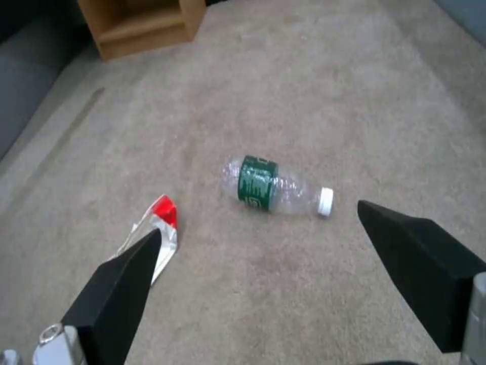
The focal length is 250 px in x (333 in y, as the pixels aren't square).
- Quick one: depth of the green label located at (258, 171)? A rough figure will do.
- ~38 centimeters
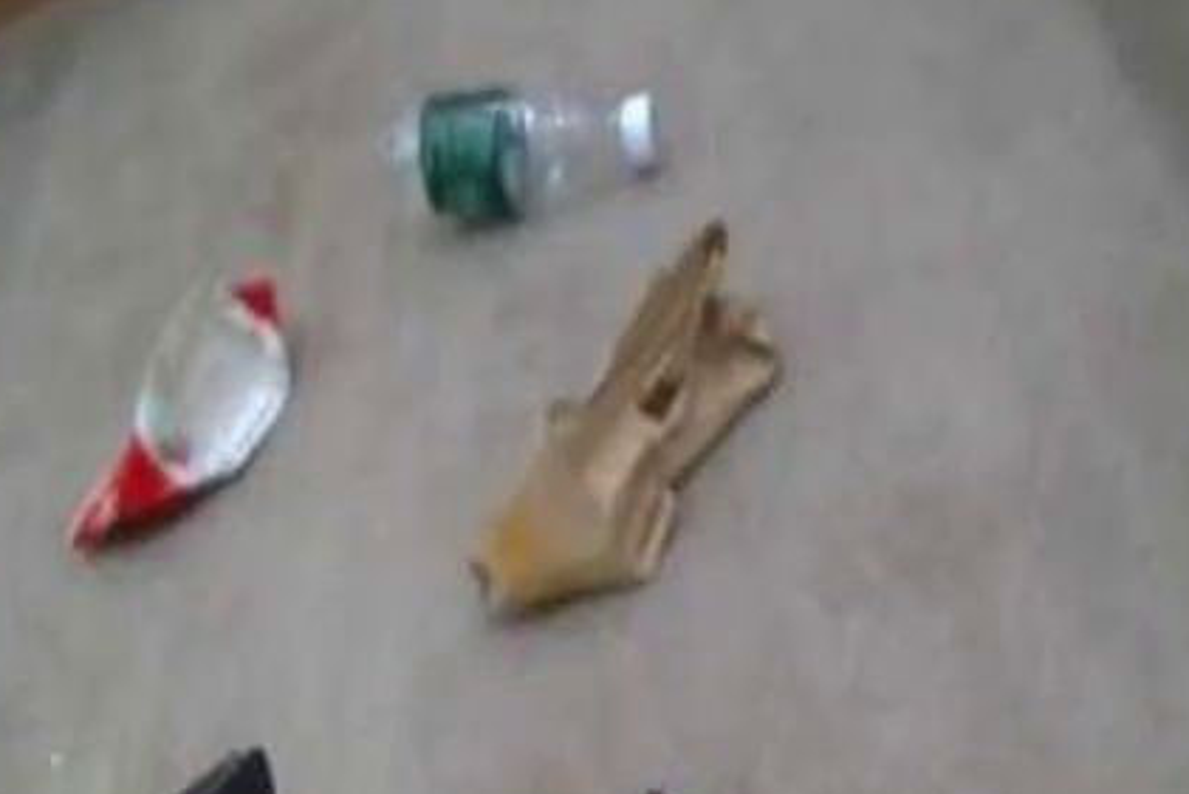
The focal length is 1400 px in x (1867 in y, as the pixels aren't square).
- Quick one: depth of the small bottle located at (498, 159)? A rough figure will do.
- ~84 centimeters
